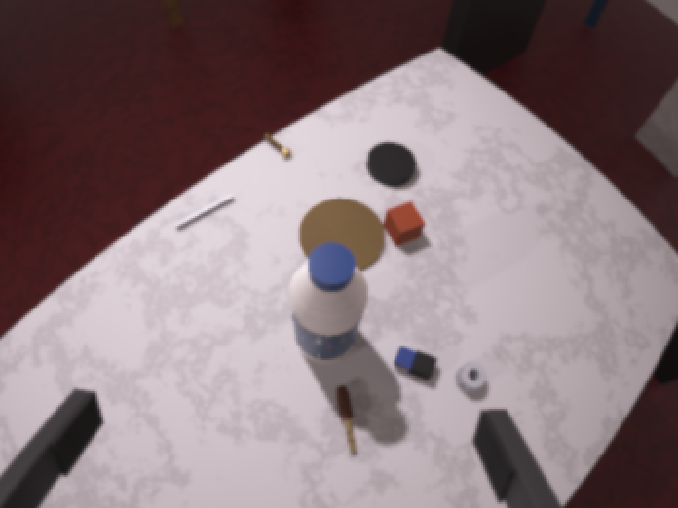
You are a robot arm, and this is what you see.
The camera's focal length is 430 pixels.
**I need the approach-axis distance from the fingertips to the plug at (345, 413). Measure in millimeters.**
220 mm

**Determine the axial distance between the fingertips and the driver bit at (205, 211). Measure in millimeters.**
366 mm

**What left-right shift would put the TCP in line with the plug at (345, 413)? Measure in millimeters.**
Right by 30 mm

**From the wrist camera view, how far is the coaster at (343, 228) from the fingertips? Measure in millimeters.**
359 mm

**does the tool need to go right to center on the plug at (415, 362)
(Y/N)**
Y

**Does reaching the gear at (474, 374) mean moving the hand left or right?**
Right

